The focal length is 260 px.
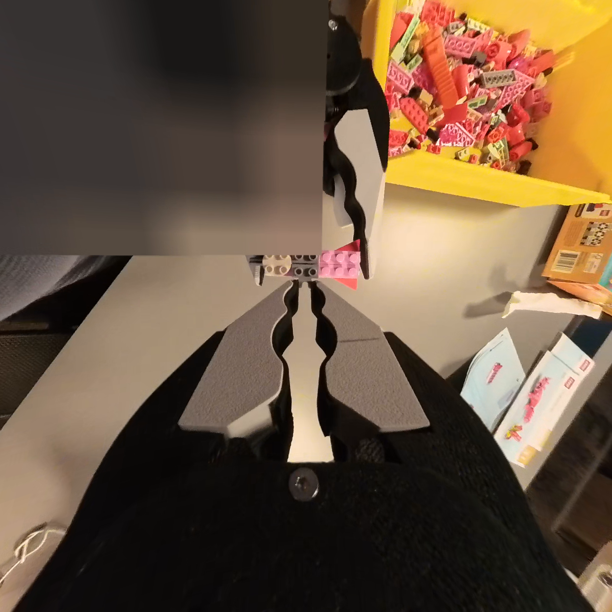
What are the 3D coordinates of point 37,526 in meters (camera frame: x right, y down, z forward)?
(-0.267, 0.219, 0.255)

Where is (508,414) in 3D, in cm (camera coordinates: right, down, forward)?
(34.3, 18.4, 43.4)

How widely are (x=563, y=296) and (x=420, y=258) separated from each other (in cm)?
30.0

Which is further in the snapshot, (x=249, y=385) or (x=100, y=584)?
(x=249, y=385)

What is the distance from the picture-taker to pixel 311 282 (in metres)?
0.145

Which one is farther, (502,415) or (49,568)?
(502,415)

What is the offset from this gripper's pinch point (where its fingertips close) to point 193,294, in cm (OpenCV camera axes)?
(-11.4, 0.2, 10.7)

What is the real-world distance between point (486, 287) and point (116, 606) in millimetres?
451

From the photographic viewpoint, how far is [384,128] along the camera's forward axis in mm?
158

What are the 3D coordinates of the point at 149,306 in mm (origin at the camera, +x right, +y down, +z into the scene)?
(-152, 1, 250)

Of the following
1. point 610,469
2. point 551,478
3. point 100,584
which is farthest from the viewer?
point 610,469

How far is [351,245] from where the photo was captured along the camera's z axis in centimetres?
15.6

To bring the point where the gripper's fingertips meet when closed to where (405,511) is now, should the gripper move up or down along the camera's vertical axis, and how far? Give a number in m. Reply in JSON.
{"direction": "down", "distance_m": 0.051}

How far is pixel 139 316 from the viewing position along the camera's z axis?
249 mm

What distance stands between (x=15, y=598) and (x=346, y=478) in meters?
0.452

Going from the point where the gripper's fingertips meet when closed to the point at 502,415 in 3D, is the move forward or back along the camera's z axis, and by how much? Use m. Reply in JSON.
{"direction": "forward", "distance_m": 0.284}

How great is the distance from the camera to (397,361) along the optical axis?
0.273 feet

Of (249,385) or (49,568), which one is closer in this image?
(49,568)

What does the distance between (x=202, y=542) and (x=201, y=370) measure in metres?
0.045

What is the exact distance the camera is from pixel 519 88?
1.013ft

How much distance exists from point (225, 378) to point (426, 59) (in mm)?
380

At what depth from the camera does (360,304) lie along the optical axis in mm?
319

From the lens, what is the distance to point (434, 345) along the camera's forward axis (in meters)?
0.365

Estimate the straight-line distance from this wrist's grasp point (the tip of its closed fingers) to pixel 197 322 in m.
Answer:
0.162

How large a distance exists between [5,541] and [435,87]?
647mm

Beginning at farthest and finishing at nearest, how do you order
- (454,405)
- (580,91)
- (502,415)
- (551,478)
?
(551,478) > (502,415) > (580,91) > (454,405)

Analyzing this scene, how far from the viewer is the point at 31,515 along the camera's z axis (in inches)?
9.91
